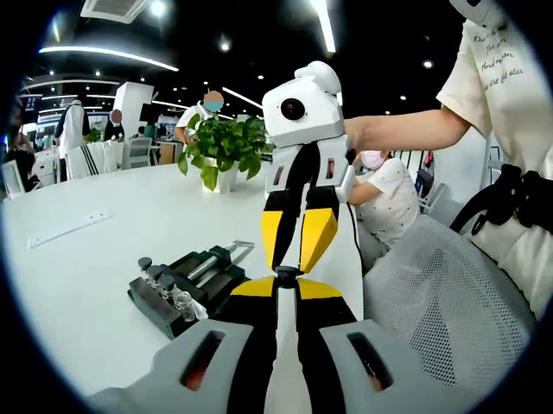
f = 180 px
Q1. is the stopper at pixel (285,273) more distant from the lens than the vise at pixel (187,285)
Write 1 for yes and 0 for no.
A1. 0

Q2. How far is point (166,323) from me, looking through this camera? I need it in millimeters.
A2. 119 millimeters.

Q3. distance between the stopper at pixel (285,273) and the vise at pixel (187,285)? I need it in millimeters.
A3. 132 millimeters.

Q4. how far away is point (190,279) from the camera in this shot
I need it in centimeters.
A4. 19.1 centimeters.

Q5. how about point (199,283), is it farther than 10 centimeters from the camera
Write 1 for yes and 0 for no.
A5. 1

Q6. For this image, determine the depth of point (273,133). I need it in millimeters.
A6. 179 millimeters.

